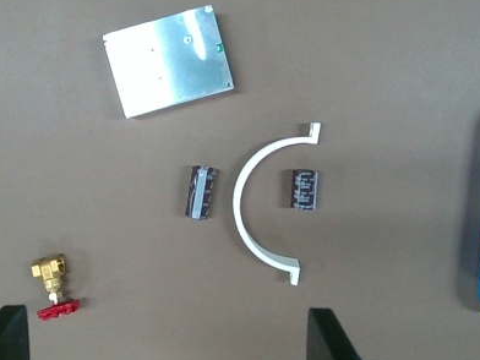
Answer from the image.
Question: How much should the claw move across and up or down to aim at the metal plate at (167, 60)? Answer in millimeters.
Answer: The move is 25 mm left and 136 mm up.

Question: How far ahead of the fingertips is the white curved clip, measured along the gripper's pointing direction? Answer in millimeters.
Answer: Around 406 mm to go.

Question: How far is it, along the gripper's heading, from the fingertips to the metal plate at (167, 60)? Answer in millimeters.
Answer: Something like 395 mm.

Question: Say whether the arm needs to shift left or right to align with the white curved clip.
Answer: right

